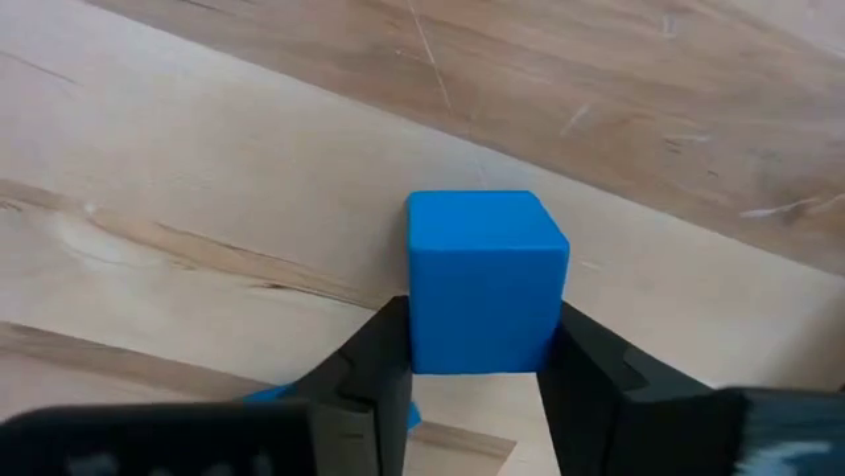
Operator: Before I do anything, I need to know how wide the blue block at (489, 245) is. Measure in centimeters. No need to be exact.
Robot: about 3 centimeters
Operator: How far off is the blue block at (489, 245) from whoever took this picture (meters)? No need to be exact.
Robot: about 0.08 meters
